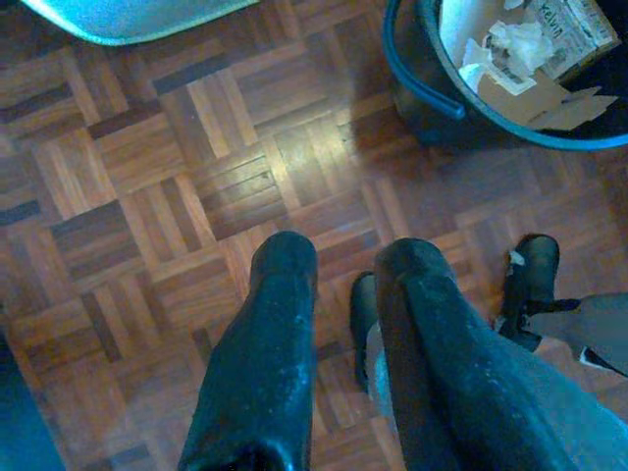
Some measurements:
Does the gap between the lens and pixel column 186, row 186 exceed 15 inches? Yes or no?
yes

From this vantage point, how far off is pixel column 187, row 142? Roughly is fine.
Close to 24 inches.

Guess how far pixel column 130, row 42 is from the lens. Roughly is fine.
It's about 22 inches away.

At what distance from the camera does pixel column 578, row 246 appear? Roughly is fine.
That's 25 inches.

